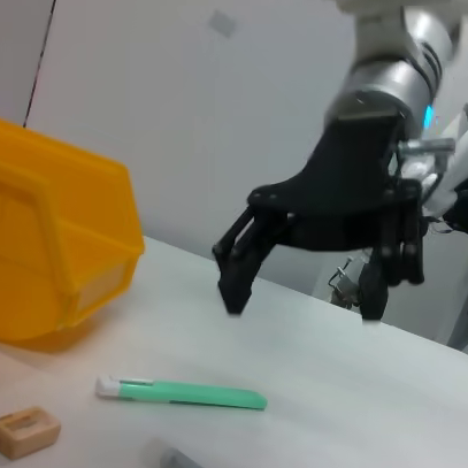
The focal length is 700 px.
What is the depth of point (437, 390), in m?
0.64
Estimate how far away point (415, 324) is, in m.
2.58
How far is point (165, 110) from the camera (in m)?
0.84
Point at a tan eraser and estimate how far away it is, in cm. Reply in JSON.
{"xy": [20, 434], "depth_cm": 36.3}
